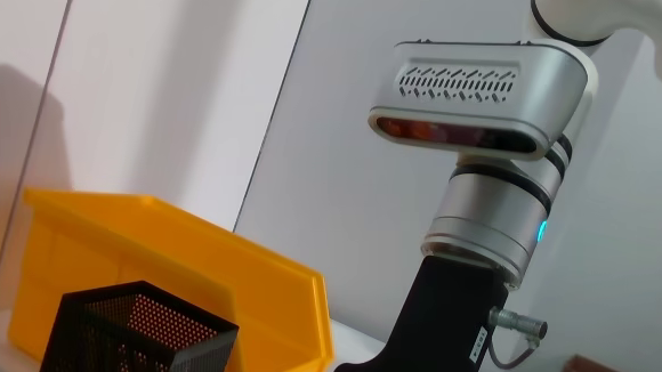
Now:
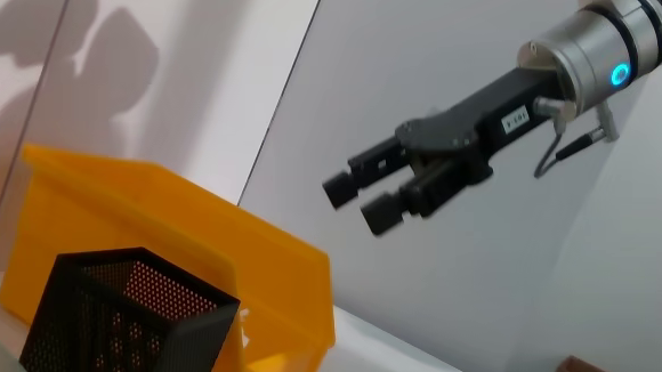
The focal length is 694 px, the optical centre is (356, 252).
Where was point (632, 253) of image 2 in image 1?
[629, 250]
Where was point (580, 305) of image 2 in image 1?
[581, 304]
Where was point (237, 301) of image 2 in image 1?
[236, 327]
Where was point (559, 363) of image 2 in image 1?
[565, 362]
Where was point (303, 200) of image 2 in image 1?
[297, 219]
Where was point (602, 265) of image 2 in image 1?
[600, 263]
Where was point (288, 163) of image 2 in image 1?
[281, 185]
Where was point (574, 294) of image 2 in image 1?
[575, 294]
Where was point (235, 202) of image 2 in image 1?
[231, 227]
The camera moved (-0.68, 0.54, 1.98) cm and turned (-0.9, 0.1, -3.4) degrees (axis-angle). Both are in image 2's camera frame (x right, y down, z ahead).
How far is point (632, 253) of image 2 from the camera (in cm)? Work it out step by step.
In image 1: (629, 250)
Lens distortion: small
Corrected for the turn = (629, 250) rotated by (0.9, -0.1, 3.4) degrees = (628, 255)
Parallax in x = 628 - 632 = -4 px, too small to triangulate
Depth ≈ 262.9 cm
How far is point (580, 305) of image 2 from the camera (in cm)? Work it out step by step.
In image 1: (581, 304)
Lens distortion: small
Corrected for the turn = (581, 304) rotated by (0.9, -0.1, 3.4) degrees = (576, 306)
Parallax in x = 576 - 580 = -4 px, too small to triangulate
Depth ≈ 269.3 cm
